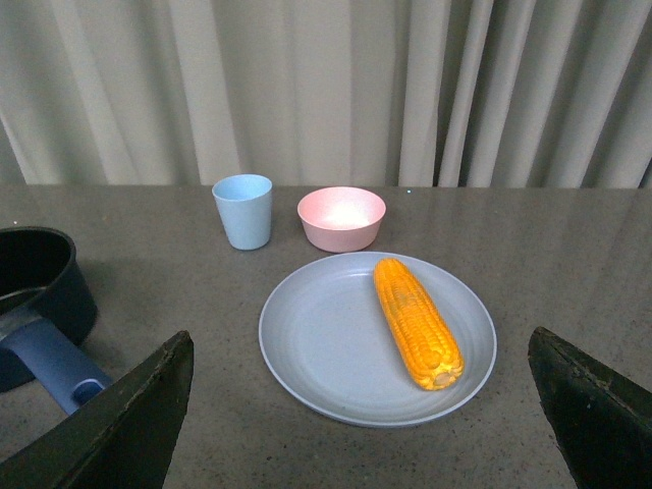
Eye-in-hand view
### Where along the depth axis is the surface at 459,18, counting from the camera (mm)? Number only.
571

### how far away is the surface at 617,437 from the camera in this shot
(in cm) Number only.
7.3

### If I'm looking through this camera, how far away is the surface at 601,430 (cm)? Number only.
7.6

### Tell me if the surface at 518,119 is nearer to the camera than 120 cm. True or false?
true

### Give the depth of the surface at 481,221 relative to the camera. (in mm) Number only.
610

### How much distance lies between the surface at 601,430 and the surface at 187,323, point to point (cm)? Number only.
41.5

